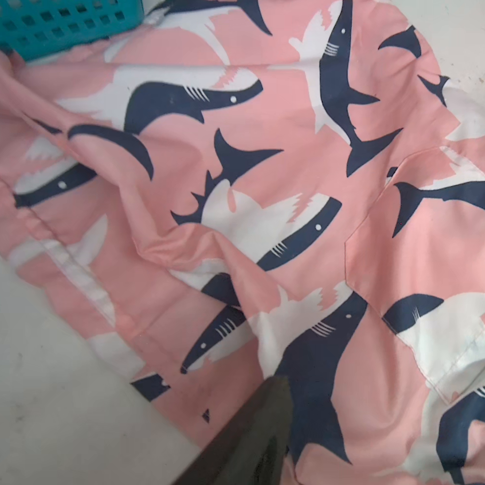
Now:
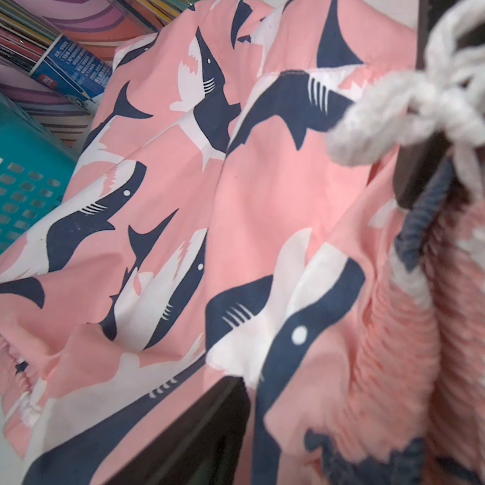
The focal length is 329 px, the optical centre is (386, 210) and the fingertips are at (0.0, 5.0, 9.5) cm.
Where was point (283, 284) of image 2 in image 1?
[453, 312]
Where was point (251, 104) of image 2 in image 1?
[449, 171]
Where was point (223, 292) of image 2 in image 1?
[412, 295]
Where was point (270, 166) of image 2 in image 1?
[470, 238]
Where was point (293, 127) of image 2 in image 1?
out of view
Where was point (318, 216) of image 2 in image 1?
out of view
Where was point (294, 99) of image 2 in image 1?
out of view
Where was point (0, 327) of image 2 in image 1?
[121, 185]
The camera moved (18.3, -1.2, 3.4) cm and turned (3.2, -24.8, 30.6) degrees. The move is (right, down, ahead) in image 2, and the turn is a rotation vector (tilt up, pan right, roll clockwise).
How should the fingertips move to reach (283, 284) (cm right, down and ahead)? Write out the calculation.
In image 1: (453, 312)
Lens distortion: small
Without the rotation = (453, 312) rotated by (-3.2, 24.8, -30.6) degrees = (690, 254)
Parallax in x = 690 - 283 = 407 px
Pixels from centre = 690 - 386 = 304 px
Depth = (focal length * move right - pixels from centre * move ahead) / parallax = (329 * 18.3 - 304 * 3.4) / 407 = (6020.7 - 1033.6) / 407 = 4987.1 / 407 = 12.3 cm
Right of the camera ~ -3.9 cm
Down from the camera ~ 2.6 cm
From the fingertips = (right, down, depth) - fingertips = (-3.9, 2.6, 12.3) - (0.0, 5.0, 9.5) = (-3.9, -2.4, 2.8) cm
Between the fingers? no
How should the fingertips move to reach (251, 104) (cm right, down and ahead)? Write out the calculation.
In image 1: (449, 171)
Lens distortion: small
Without the rotation = (449, 171) rotated by (-3.2, 24.8, -30.6) degrees = (580, 111)
Parallax in x = 580 - 251 = 329 px
Pixels from centre = 580 - 386 = 194 px
Depth = (focal length * move right - pixels from centre * move ahead) / parallax = (329 * 18.3 - 194 * 3.4) / 329 = (6020.7 - 659.6) / 329 = 5361.1 / 329 = 16.3 cm
Right of the camera ~ -6.7 cm
Down from the camera ~ -4.9 cm
From the fingertips = (right, down, depth) - fingertips = (-6.7, -4.9, 16.3) - (0.0, 5.0, 9.5) = (-6.7, -9.9, 6.8) cm
Between the fingers? no
